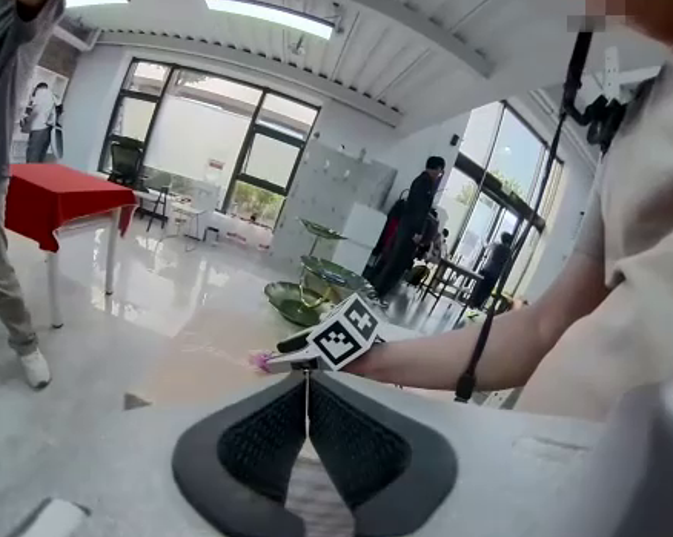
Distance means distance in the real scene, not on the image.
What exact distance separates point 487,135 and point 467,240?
2.14m

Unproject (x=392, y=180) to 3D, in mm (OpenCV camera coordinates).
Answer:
(824, -1264, 3203)

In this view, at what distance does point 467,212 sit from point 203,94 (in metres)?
5.24

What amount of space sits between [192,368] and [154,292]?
178.2 centimetres

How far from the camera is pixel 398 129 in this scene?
130.64 inches

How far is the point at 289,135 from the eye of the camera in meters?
3.35

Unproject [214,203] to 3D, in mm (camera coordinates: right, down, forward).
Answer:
(-1714, -925, 2930)

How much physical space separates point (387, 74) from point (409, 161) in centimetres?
144.8

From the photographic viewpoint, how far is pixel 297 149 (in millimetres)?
3452

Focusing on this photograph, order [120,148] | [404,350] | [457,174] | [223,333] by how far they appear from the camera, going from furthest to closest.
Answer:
[457,174] → [120,148] → [223,333] → [404,350]

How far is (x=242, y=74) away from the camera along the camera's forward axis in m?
2.71

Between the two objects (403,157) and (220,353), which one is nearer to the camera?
(220,353)

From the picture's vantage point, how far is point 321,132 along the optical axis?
123.76 inches

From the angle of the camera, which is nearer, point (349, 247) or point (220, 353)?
point (220, 353)

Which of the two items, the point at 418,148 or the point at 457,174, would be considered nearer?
the point at 418,148

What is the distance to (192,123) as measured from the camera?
9.733 feet

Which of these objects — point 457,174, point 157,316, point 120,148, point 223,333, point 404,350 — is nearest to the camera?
point 404,350

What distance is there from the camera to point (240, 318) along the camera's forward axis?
548 millimetres

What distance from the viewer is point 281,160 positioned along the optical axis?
11.353 ft

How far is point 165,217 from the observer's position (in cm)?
277.4

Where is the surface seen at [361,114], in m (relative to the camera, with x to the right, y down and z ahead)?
(0.437, -2.369, 3.177)

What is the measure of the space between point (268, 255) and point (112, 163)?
9.252 ft

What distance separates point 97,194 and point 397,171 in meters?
3.35
